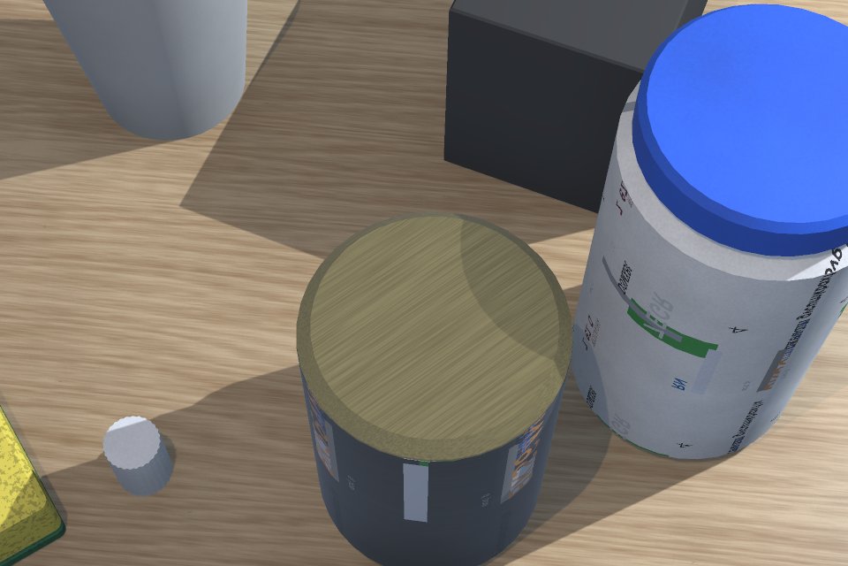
### How much farther off is the surface at (597, 325) than the jar at pixel (719, 233)? Answer in a sentence.
Along the depth axis, the surface at (597, 325) lies beyond the jar at pixel (719, 233) by 8.3 centimetres.

### What's the depth of the cap at pixel (138, 455) in this frame? Answer in a sentence.
The cap at pixel (138, 455) has a depth from the camera of 43.7 centimetres.

### Of the surface at (578, 258) and the can at pixel (433, 386), which lies nearer to the camera? Answer in a sentence.
Looking at the surface at (578, 258) and the can at pixel (433, 386), the camera sits closer to the can at pixel (433, 386).

### What's the straight distance from the can at pixel (433, 386) over to the cap at pixel (138, 455)? Answer in a sentence.
The straight-line distance between the can at pixel (433, 386) and the cap at pixel (138, 455) is 12.6 centimetres.

